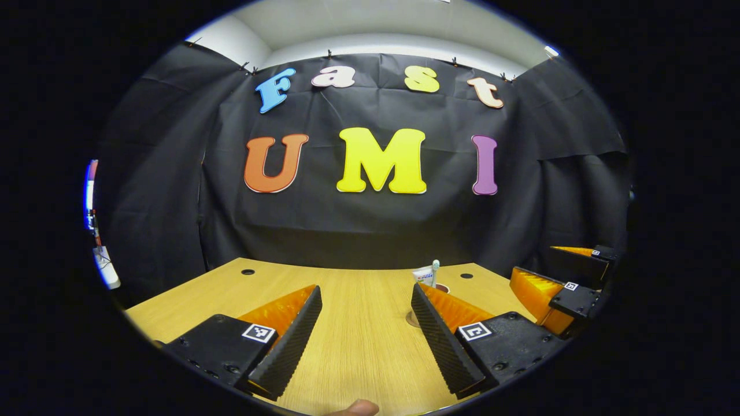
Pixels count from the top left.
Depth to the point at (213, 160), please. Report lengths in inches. It's about 16.4 in away.
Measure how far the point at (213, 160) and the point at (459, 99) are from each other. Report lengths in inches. approx 32.7 in
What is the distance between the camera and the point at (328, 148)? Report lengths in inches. Roughly 17.9 in from the viewpoint.
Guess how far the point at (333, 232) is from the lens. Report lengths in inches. Looks like 18.3 in.
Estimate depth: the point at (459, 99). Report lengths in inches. 17.5 in.
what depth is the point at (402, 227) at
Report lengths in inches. Its depth is about 18.8 in.
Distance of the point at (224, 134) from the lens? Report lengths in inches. Looks like 16.3 in.
